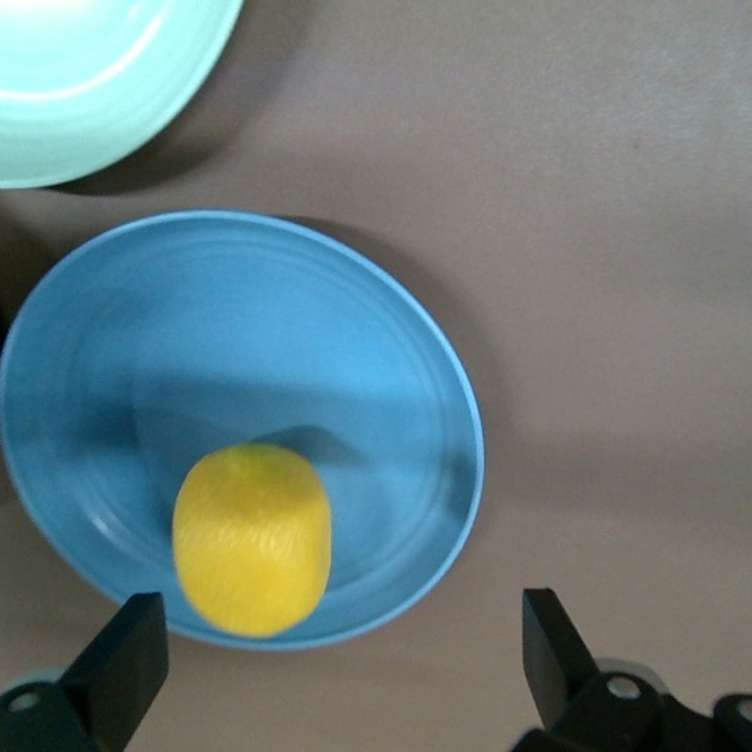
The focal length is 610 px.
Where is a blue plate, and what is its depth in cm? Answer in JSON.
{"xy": [240, 353], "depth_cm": 24.5}
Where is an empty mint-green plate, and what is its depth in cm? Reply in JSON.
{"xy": [38, 80], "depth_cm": 20.3}
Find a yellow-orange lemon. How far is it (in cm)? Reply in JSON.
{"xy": [253, 538], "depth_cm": 21.4}
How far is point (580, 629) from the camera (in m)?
0.29
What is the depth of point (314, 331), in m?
0.24
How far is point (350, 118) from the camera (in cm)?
21.3
